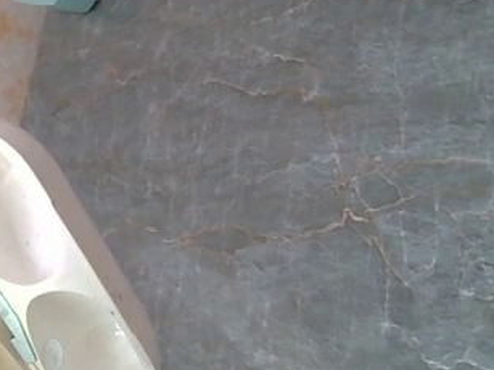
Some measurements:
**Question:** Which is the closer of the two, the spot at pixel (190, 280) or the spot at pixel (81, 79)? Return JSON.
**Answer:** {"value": "spot at pixel (190, 280)"}

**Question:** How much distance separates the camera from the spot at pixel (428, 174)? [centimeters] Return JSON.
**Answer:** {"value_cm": 27.5}

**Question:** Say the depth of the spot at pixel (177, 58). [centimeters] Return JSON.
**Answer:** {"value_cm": 42.7}

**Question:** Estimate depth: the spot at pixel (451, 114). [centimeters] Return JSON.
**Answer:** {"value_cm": 27.1}

